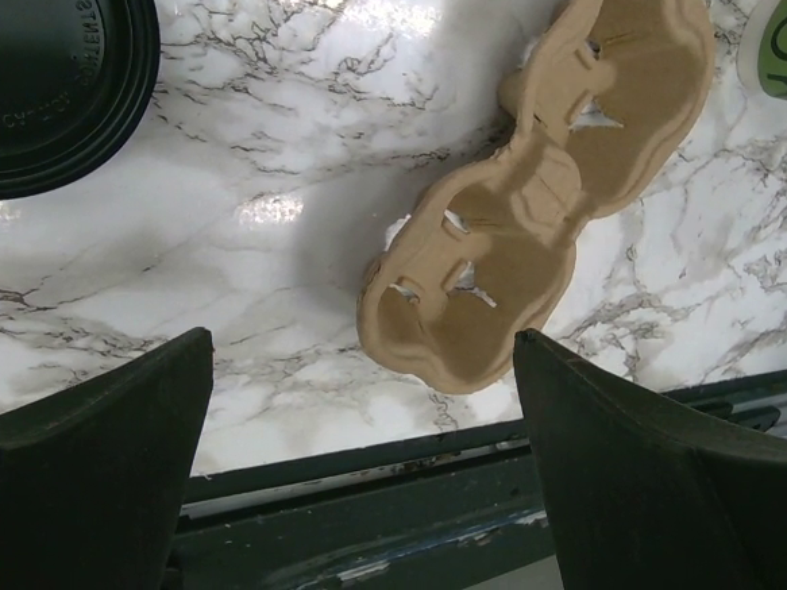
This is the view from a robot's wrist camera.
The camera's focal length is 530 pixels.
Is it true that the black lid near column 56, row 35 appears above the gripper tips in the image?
Yes

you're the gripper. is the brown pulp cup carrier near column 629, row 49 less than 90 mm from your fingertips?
No

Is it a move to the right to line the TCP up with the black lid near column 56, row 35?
No

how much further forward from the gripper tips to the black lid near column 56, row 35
Approximately 2.7 in

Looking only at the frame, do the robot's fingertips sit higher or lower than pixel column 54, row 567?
Higher

